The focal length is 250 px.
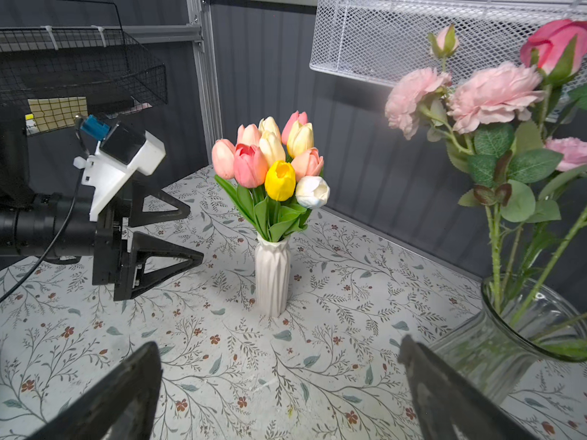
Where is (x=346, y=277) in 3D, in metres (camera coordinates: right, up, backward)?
(0.118, -0.119, -0.558)

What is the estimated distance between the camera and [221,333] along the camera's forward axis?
444 millimetres

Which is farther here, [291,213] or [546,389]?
[546,389]

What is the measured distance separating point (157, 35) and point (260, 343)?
2.345 ft

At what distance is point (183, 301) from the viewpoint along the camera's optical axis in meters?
0.484

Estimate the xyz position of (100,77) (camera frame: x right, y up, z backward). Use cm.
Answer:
(-42.0, 28.9, -51.9)

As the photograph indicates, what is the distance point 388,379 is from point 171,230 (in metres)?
0.560

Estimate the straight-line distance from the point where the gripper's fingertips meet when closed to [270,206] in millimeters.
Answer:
215

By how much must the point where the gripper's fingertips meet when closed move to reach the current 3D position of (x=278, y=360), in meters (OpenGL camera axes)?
(-0.024, -0.173, -0.324)

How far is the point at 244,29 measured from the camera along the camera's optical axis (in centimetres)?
62.8

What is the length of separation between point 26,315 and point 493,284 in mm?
741

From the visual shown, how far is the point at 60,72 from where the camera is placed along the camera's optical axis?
48.1cm

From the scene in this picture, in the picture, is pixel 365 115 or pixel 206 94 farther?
pixel 206 94

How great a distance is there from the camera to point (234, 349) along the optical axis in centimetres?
42.5

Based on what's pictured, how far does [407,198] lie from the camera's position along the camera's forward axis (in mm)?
600

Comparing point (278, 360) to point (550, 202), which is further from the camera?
point (278, 360)

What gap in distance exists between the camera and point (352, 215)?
2.336 ft

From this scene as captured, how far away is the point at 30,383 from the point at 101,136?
41.1 centimetres

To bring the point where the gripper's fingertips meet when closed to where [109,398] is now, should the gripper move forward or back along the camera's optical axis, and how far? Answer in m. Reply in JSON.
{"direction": "back", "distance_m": 0.028}

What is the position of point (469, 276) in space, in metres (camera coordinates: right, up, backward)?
(0.406, -0.122, -0.586)

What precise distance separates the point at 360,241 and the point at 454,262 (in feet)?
0.730

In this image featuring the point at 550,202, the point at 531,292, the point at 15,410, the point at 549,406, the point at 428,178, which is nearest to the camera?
the point at 550,202

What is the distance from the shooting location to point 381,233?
2.215 feet

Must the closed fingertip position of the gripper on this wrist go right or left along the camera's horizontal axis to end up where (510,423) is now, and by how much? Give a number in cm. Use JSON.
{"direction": "right", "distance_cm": 5.2}

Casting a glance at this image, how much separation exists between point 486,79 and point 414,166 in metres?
0.334

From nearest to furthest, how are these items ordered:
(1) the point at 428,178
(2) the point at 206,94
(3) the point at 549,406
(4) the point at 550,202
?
(4) the point at 550,202 → (3) the point at 549,406 → (1) the point at 428,178 → (2) the point at 206,94

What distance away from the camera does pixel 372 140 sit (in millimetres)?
583
